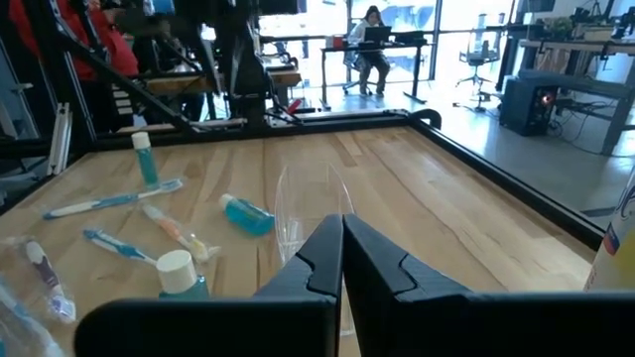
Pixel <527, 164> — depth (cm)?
244.1 centimeters
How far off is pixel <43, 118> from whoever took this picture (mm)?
2516 millimeters
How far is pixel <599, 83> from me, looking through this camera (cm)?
262.1 centimeters
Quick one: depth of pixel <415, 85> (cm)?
423.9 centimeters
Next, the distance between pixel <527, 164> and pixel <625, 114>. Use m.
0.872 meters
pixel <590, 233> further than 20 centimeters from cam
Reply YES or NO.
YES
